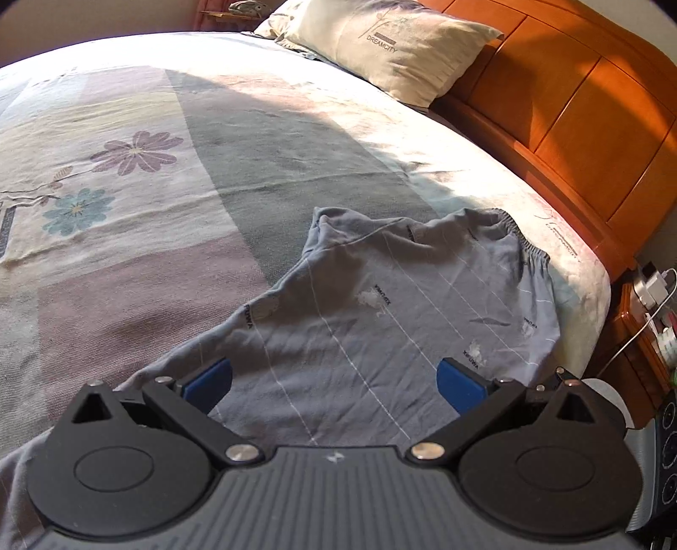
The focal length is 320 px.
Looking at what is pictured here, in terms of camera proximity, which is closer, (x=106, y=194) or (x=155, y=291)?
(x=155, y=291)

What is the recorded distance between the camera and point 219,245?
9.10 inches

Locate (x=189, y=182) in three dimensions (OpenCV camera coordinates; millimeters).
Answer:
(-138, -98, 267)

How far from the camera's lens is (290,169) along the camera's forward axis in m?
0.332

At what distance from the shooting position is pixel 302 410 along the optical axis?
0.550 ft

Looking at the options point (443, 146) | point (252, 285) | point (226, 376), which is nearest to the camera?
point (226, 376)

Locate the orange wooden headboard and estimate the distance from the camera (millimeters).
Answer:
(571,105), 526 millimeters

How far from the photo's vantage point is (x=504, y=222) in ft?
1.169

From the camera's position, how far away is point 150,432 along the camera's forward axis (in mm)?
59

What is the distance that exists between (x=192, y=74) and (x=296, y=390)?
24.21 inches

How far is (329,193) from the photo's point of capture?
0.320 m

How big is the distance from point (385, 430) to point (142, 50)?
1002 millimetres

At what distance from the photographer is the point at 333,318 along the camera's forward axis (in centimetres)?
21.6

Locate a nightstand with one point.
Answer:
(636,350)

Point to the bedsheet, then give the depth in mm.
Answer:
(126, 190), 236 mm

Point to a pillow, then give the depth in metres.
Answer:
(393, 46), 0.650 metres

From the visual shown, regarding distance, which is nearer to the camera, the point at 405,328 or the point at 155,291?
the point at 155,291

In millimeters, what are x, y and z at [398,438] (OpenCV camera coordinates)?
(39, 94, 175)

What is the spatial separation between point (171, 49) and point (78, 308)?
33.89 inches

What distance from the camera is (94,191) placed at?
222 millimetres

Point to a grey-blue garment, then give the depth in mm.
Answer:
(381, 305), 239 mm

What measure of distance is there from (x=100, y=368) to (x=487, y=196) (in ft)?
1.840
